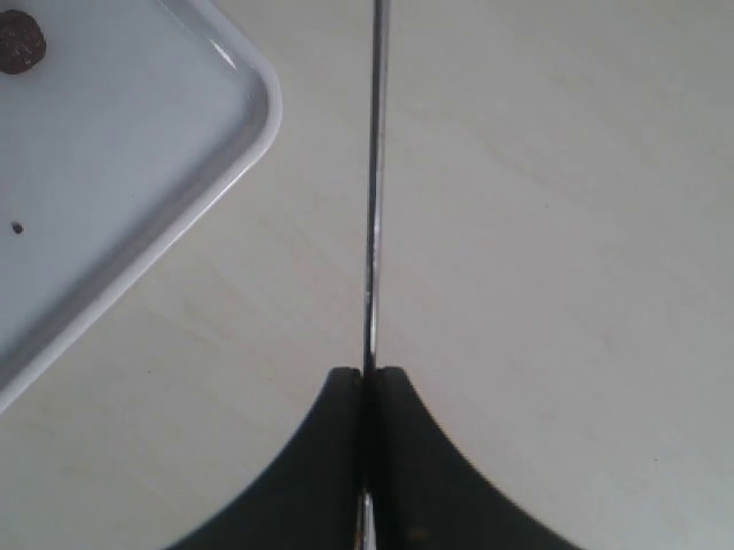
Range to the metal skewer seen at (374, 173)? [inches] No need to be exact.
10 in

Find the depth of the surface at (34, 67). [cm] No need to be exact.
25 cm

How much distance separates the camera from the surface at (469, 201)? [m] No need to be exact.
0.26 m

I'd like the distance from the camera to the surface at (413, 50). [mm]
259 mm

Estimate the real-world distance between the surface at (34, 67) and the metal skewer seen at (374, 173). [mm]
159 mm

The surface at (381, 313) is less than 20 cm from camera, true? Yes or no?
no

